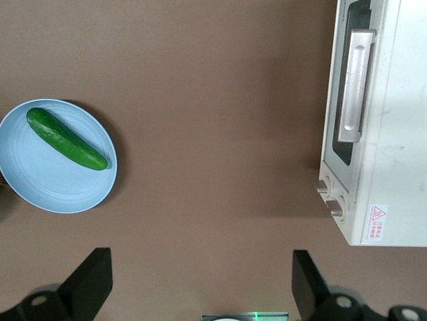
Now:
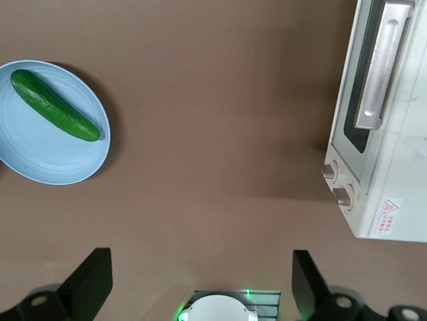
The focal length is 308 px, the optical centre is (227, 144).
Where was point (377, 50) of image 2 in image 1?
[349, 72]
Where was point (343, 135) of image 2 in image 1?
[333, 152]
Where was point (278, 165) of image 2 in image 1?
[276, 184]
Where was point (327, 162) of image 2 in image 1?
[320, 178]
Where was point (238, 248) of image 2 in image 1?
[243, 269]
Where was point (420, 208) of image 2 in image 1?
[406, 213]
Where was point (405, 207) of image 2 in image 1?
[391, 213]
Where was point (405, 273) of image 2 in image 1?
[411, 287]
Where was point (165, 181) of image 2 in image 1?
[170, 205]
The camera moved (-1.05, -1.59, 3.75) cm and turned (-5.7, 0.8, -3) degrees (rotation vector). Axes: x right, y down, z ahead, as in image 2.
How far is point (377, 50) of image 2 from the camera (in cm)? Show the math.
Same point in image 1: (349, 72)
Lens distortion: small
Without the rotation = (349, 72) rotated by (5.7, -0.8, 3) degrees = (352, 46)
Parallax in x = 352 - 377 = -25 px
Pixels from centre = 352 - 227 = 125 px
Depth = (focal length * move right - pixels from centre * move ahead) / parallax = (308 * (-1.05) - 125 * 3.75) / (-25) = (-323.4 - 468.75) / (-25) = -792.15 / (-25) = 31.7 cm
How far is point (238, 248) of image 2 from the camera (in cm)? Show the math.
Same point in image 1: (243, 269)
Lens distortion: small
Without the rotation = (243, 269) rotated by (5.7, -0.8, 3) degrees = (233, 235)
Parallax in y = 235 - 248 = -13 px
Pixels from centre = 235 - 144 = 91 px
Depth = (focal length * move down - pixels from centre * move ahead) / parallax = (308 * (-1.59) - 91 * 3.75) / (-13) = (-489.72 - 341.25) / (-13) = -830.97 / (-13) = 63.9 cm
